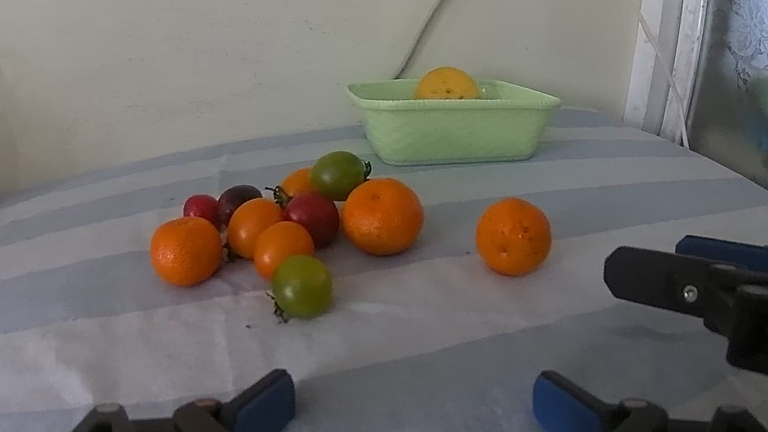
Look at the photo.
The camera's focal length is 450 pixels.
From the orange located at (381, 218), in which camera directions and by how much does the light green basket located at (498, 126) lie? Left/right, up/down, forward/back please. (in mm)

right 80, then up 89, then forward 121

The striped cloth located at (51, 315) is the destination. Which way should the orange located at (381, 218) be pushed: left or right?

left

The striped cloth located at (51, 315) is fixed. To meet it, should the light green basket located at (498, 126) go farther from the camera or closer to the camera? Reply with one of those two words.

closer

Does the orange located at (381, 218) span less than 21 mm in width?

no

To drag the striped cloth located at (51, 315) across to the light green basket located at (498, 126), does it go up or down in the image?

up

